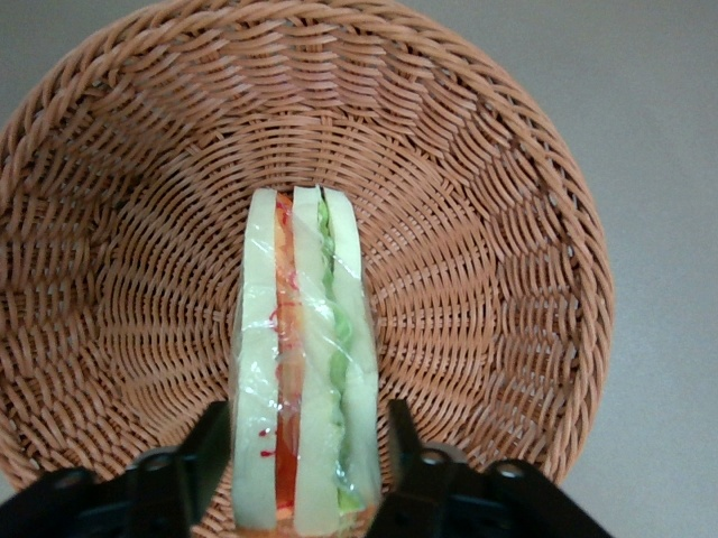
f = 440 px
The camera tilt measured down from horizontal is 83 deg.
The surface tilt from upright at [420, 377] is 86 deg.
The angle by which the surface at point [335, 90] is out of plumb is 35 deg.
